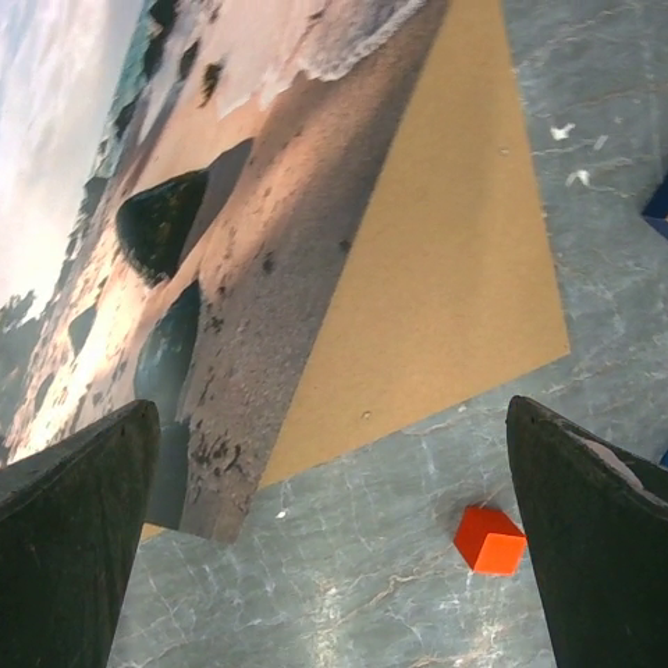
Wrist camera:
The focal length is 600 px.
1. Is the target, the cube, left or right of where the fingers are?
right
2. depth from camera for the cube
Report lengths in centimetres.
31.0
